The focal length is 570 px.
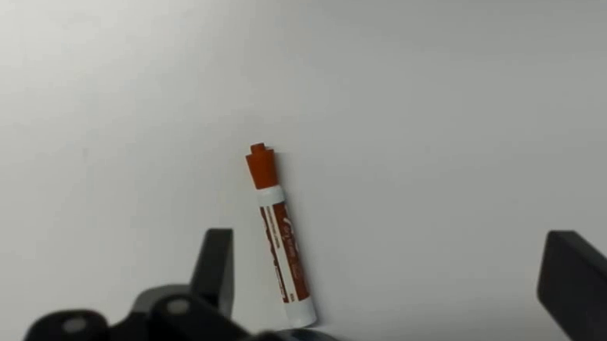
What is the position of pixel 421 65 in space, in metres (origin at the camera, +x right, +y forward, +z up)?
(0.074, 0.370, 0.067)

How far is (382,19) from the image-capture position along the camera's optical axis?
367 millimetres

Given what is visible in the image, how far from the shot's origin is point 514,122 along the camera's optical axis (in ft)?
1.230

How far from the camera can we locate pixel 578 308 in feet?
0.467

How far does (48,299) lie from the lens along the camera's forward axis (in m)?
0.368

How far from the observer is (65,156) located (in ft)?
1.192

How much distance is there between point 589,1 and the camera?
0.373m

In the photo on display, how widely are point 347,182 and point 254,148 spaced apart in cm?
6.4

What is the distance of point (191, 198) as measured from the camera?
36.9cm

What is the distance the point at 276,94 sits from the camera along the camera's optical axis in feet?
1.204

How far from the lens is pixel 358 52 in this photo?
36.8cm

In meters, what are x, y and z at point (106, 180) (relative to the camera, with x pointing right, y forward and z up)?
(-0.127, 0.366, -0.006)

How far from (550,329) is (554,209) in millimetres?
80

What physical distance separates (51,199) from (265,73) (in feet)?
0.527

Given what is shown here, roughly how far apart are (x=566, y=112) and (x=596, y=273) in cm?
26.8

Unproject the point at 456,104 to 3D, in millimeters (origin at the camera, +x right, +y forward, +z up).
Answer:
(97, 372, 42)

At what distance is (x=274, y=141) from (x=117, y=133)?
0.331ft

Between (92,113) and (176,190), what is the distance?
0.238ft
